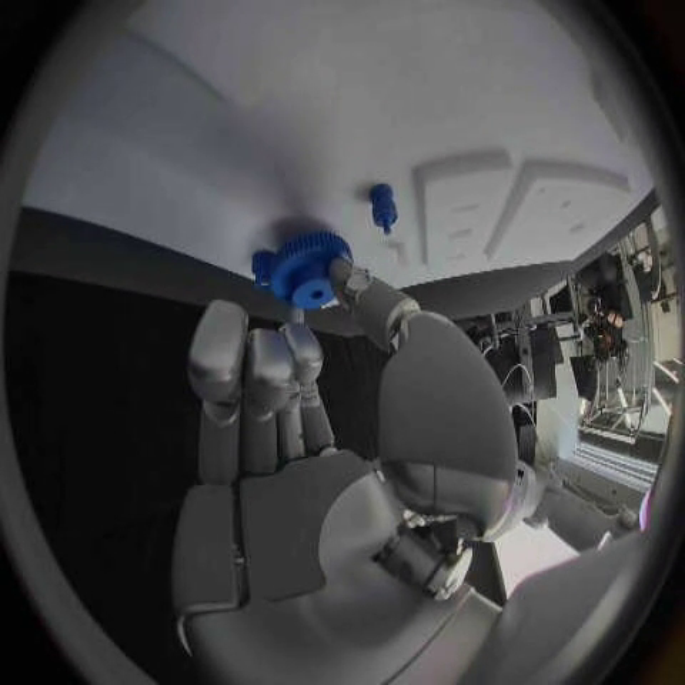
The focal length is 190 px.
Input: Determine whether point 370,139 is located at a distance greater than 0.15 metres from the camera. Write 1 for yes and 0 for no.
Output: 0
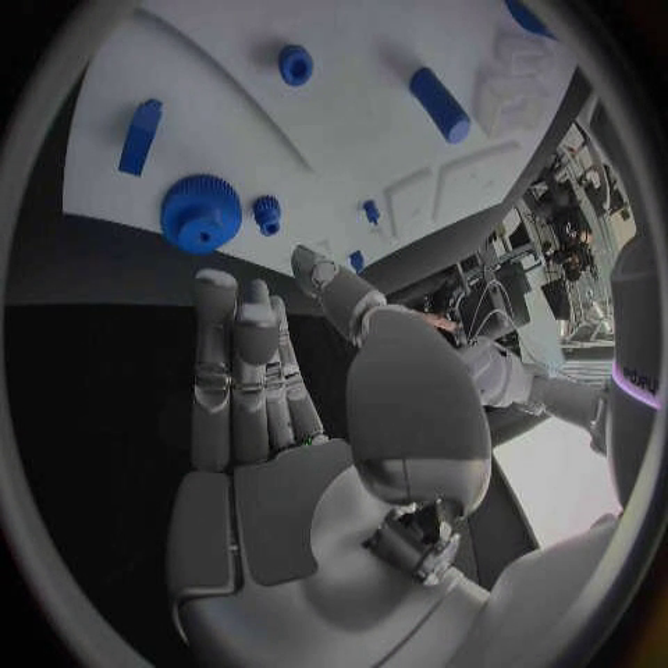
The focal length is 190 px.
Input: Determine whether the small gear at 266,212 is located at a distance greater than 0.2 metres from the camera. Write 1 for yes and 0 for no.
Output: 0
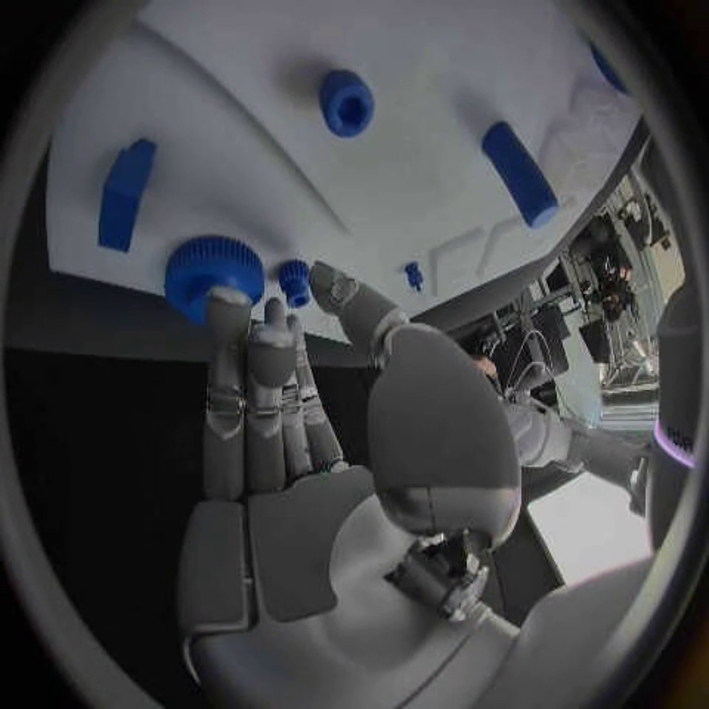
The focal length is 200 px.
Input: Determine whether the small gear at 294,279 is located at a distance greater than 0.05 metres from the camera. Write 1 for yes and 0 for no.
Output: 1
